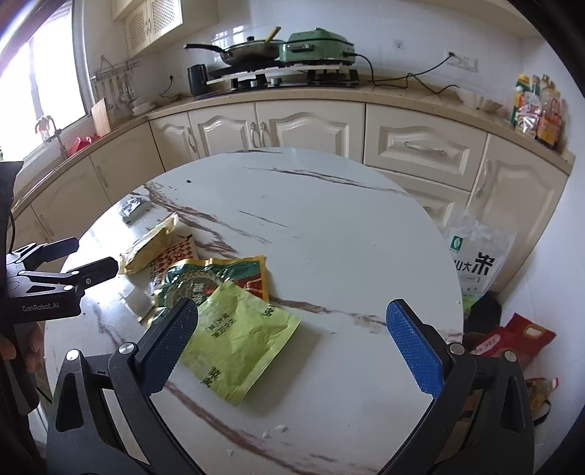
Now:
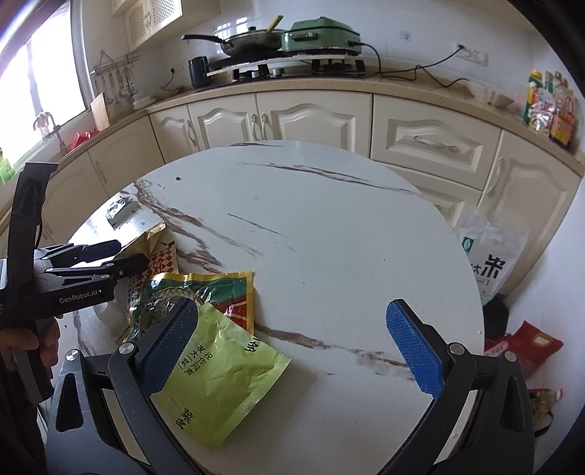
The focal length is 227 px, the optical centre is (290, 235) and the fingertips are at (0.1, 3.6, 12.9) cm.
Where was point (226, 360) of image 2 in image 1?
[248, 323]
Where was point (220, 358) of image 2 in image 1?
[242, 322]
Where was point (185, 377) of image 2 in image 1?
[212, 339]
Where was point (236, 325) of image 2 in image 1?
[254, 296]
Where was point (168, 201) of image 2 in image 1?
[181, 201]
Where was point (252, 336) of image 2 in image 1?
[268, 304]
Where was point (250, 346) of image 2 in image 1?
[267, 311]
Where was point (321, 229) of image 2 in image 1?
[321, 222]
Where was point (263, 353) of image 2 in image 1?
[278, 316]
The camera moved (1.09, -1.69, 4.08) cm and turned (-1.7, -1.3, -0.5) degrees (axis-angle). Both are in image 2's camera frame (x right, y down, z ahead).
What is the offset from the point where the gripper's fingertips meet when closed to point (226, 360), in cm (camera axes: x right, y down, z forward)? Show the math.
Match in image 1: (248, 323)
Lens distortion: too large to triangulate
Estimated depth ≈ 12.7 cm
Right of the camera ≈ -4.1 cm
Down from the camera ≈ 8.1 cm
From the fingertips = (right, down, depth) - fingertips = (-4.1, 8.1, 12.7) - (0.1, 3.6, 12.9) = (-4.2, 4.5, -0.2) cm
Between the fingers? no
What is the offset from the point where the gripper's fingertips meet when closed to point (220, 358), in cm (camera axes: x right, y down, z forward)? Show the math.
Match in image 1: (242, 322)
Lens distortion: too large to triangulate
Estimated depth ≈ 12.8 cm
Right of the camera ≈ -4.6 cm
Down from the camera ≈ 8.1 cm
From the fingertips = (right, down, depth) - fingertips = (-4.6, 8.1, 12.8) - (0.1, 3.6, 12.9) = (-4.7, 4.5, -0.1) cm
Between the fingers? no
